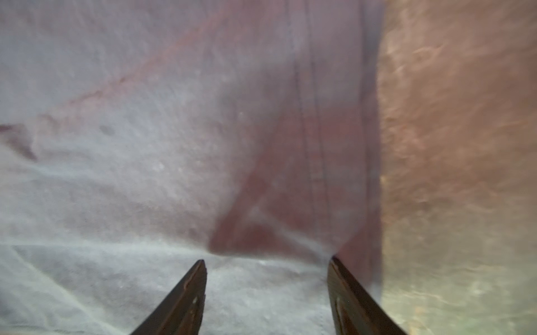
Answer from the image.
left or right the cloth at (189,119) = left
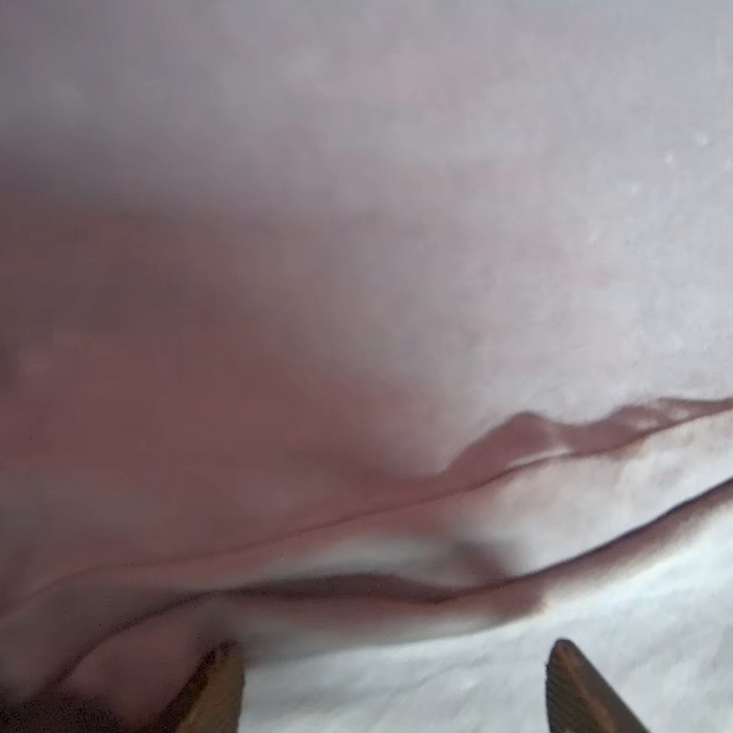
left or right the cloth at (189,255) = left
